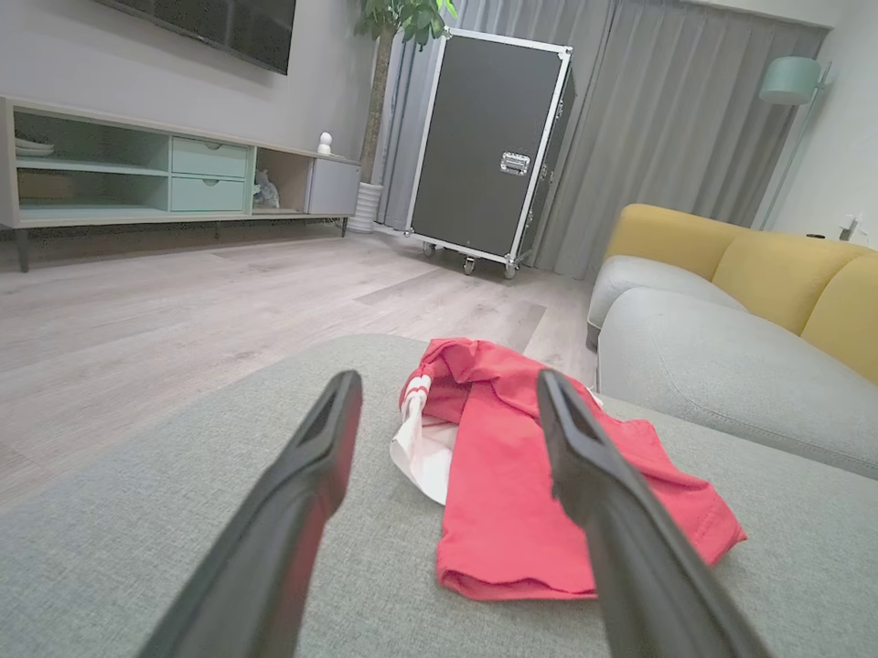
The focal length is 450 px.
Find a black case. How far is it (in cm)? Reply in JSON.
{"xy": [491, 146], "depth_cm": 250.8}
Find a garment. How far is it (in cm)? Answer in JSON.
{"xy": [499, 494], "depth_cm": 27.2}
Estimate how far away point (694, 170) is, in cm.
318.8
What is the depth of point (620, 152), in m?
3.294
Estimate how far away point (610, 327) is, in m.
1.435
